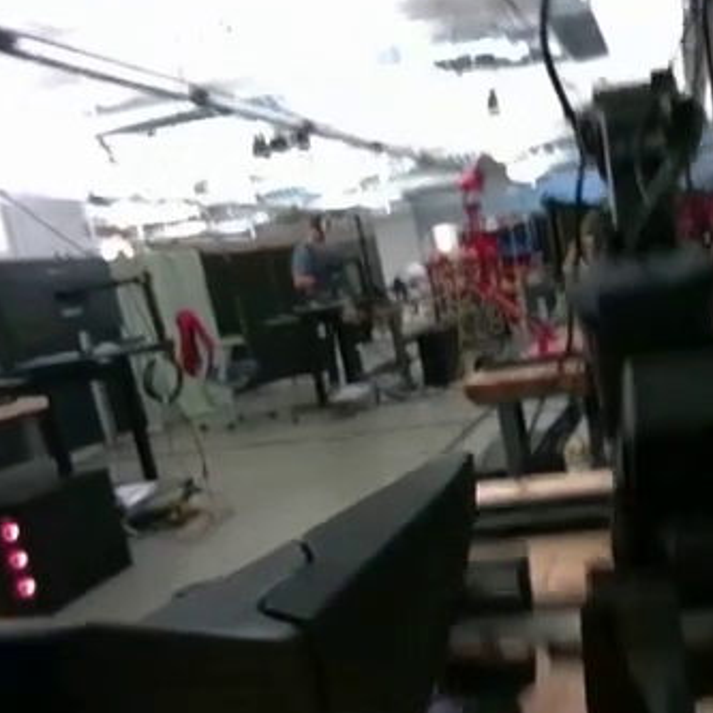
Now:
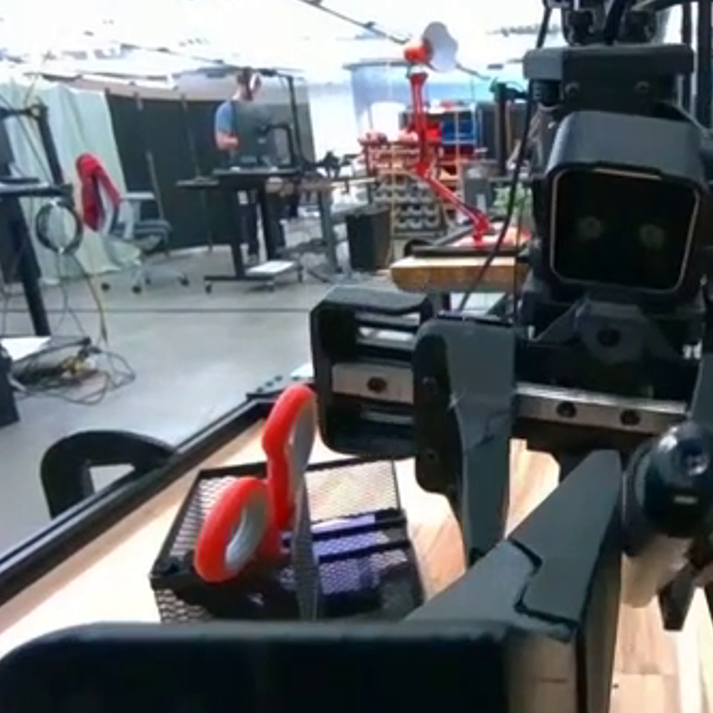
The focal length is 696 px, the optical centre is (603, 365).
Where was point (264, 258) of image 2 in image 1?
[344, 383]
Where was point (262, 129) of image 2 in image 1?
[335, 265]
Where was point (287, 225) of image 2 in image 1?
[363, 350]
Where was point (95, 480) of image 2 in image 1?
hidden
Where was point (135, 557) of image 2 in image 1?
hidden
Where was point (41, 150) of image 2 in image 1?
[147, 312]
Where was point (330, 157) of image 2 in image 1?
[398, 283]
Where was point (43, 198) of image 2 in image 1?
[149, 353]
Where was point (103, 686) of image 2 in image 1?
on the gripper
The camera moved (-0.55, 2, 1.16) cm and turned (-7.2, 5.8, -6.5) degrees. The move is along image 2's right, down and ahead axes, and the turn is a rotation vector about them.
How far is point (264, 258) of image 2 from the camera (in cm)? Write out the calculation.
Same point in image 1: (344, 383)
Lens distortion: small
Without the rotation = (344, 383) rotated by (7.2, -5.8, 6.5) degrees = (263, 259)
Disparity in x = 263 - 264 = -1 px, too small to triangulate
Estimated depth ≈ 516.0 cm
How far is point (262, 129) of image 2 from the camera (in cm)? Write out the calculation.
Same point in image 1: (335, 265)
Lens distortion: small
Without the rotation = (335, 265) rotated by (7.2, -5.8, 6.5) degrees = (260, 130)
Disparity in x = 260 - 262 = -2 px, too small to triangulate
Estimated depth ≈ 489.1 cm
